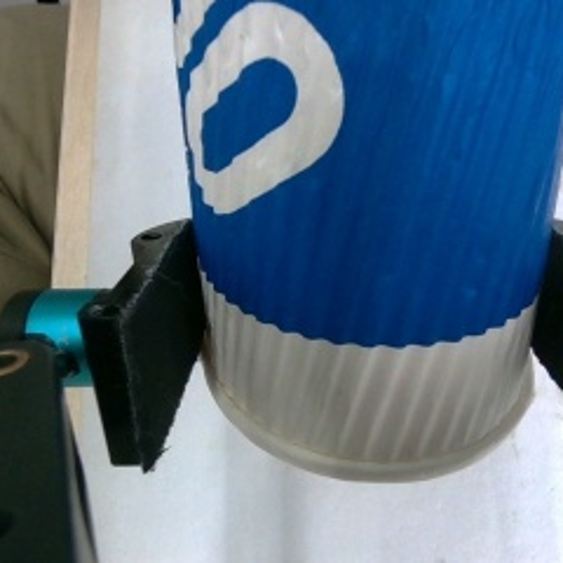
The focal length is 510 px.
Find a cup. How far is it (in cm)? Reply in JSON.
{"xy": [376, 177], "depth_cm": 6.8}
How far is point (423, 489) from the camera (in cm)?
16.6
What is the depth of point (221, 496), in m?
0.16
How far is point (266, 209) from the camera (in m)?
0.07
